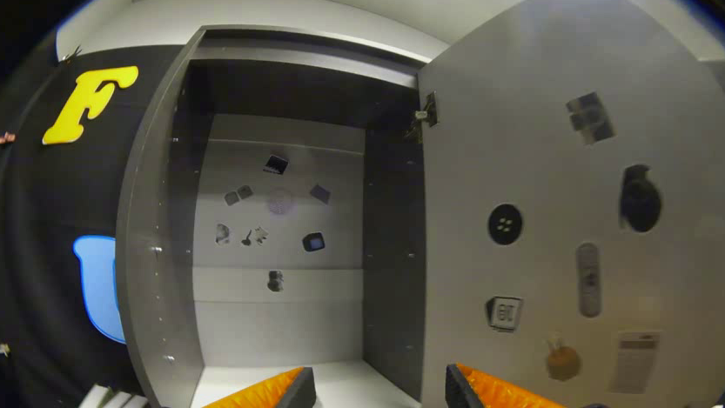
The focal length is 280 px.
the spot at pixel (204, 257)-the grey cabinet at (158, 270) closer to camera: grey cabinet at (158, 270)
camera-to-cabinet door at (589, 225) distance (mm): 155
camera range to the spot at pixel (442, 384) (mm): 255
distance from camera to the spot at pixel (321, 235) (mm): 587
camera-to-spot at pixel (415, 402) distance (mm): 332
